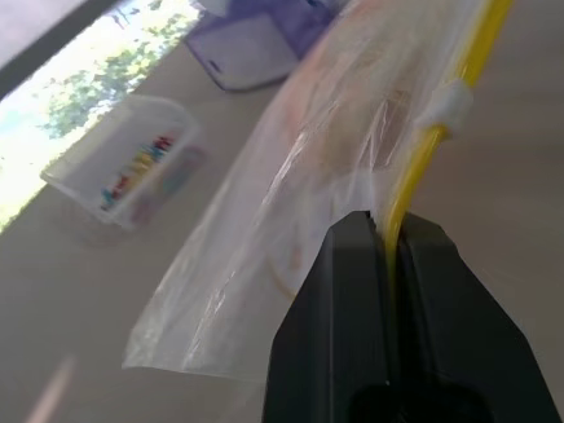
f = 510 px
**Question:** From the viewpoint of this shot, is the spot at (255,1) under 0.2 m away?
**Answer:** No

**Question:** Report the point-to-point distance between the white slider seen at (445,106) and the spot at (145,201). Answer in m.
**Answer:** 0.330

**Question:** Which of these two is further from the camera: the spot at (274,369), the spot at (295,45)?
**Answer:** spot at (295,45)

